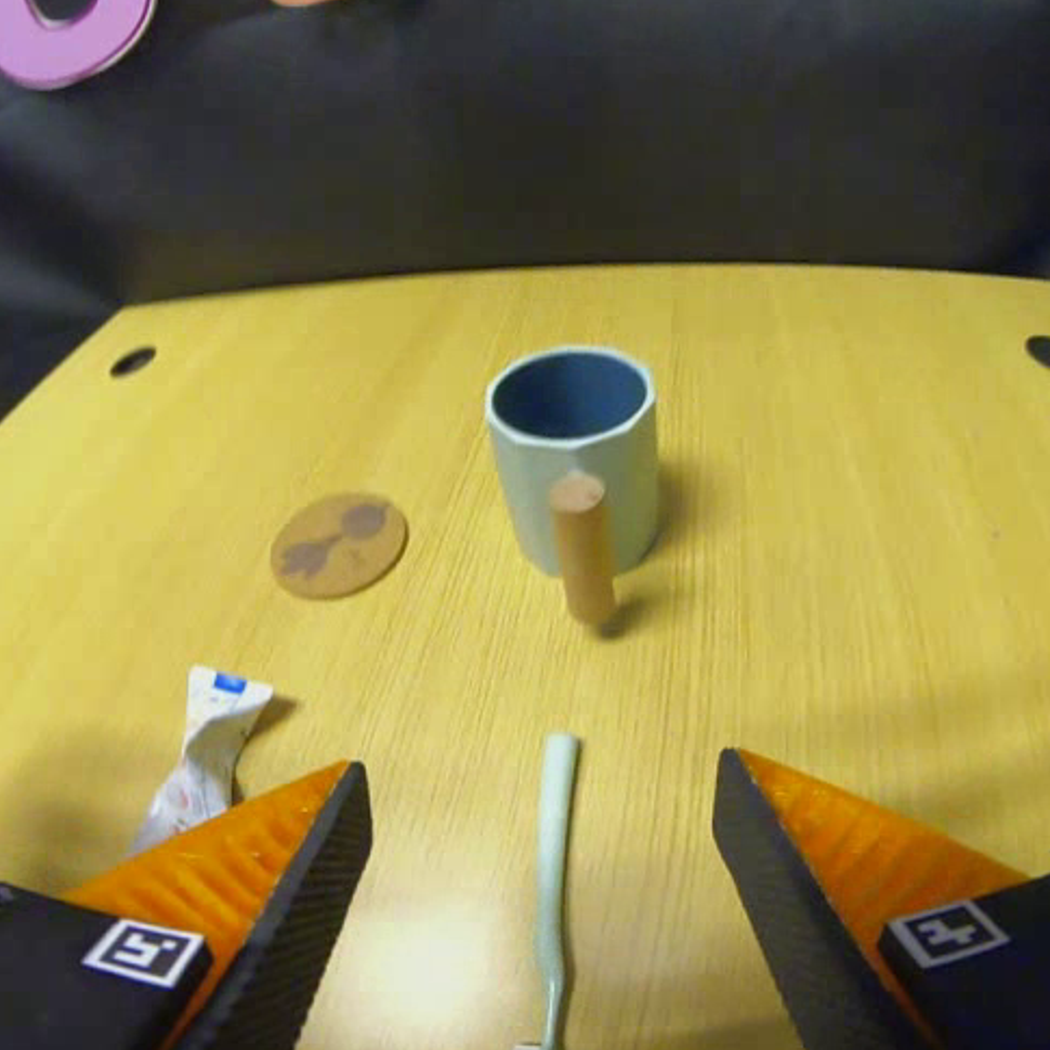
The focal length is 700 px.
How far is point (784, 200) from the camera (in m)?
0.523
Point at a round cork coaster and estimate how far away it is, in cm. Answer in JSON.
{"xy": [345, 537], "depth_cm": 38.9}
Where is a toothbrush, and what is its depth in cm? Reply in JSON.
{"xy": [557, 754], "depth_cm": 26.4}
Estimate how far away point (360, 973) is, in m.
0.202
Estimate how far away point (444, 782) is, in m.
0.269
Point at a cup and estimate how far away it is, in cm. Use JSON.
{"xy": [576, 392], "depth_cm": 35.0}
